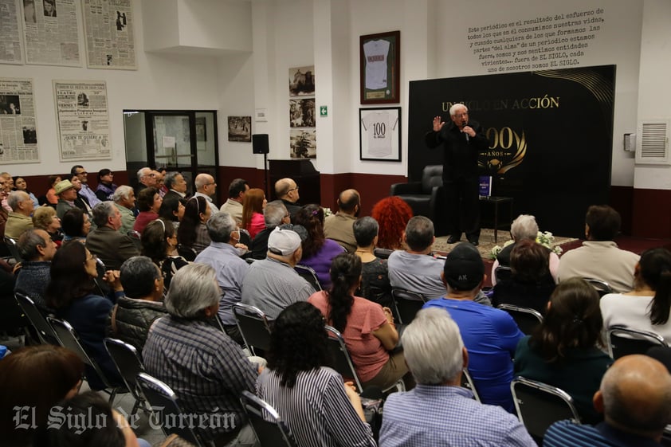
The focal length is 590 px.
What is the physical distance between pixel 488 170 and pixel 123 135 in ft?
22.9

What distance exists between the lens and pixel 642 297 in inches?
115

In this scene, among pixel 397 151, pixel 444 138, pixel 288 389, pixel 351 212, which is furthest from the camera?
pixel 397 151

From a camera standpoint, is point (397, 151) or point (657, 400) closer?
point (657, 400)

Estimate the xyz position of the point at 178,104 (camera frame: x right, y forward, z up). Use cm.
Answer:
(-330, 1234, 249)

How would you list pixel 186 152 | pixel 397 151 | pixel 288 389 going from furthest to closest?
1. pixel 186 152
2. pixel 397 151
3. pixel 288 389

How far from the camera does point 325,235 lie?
4832 mm

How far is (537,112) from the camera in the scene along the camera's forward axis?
817 centimetres

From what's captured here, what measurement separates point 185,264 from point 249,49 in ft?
29.6

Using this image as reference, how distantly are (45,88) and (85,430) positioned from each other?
10.4 metres

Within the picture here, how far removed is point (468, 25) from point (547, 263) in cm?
727

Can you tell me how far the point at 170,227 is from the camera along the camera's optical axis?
4.51 meters

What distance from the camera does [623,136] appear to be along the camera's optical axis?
26.5 feet

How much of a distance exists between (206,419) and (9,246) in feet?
12.7

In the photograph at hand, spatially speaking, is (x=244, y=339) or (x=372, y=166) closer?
(x=244, y=339)

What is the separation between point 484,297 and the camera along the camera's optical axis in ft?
10.3

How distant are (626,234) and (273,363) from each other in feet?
23.8

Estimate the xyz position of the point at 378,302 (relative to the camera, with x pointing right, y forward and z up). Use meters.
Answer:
(0.28, 3.82, -0.51)

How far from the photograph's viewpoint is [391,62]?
10.4 meters

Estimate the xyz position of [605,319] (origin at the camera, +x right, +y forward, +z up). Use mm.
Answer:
(1368, 2986, -485)

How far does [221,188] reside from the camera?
13336 mm

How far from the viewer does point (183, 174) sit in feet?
41.6

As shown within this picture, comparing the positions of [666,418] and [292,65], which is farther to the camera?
[292,65]
